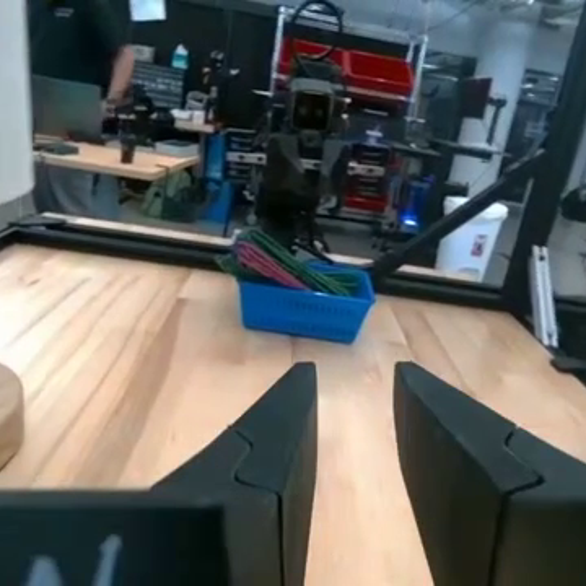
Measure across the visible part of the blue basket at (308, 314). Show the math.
Physical span ≈ 14.0 cm
Edges: (240, 289), (369, 308)
Span in the image = √((369 - 240)² + (308 - 289)²) = 130 px
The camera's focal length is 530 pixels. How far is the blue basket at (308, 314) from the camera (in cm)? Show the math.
Depth = focal length × physical span / span in the image = 530 × 14.0 / 130 = 57.1 cm
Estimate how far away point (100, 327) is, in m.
0.531
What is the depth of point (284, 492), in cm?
6.3
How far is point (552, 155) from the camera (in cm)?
71.9
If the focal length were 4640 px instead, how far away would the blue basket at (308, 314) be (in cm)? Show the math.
Depth = focal length × physical span / span in the image = 4640 × 14.0 / 130 = 499.7 cm
